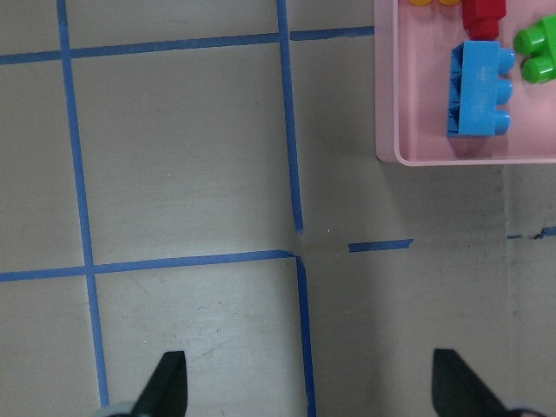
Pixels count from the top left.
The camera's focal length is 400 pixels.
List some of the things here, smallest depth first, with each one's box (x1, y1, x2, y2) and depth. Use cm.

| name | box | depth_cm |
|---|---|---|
| blue toy block | [447, 41, 515, 137] | 41.7 |
| green toy block | [513, 15, 556, 83] | 41.9 |
| pink plastic bin | [374, 0, 556, 166] | 44.5 |

